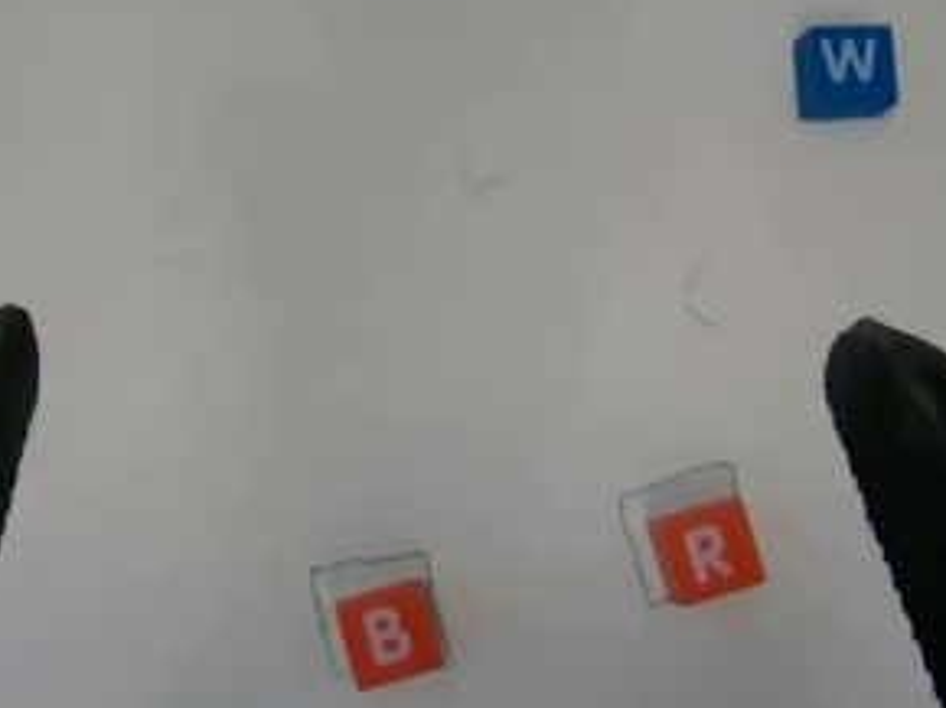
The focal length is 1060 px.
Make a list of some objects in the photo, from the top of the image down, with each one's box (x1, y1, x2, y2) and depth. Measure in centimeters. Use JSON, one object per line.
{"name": "blue letter cube", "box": [793, 26, 900, 121], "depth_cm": 36.4}
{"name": "red letter cube", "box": [623, 463, 767, 607], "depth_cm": 34.7}
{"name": "red letter cube", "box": [336, 577, 444, 692], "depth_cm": 34.1}

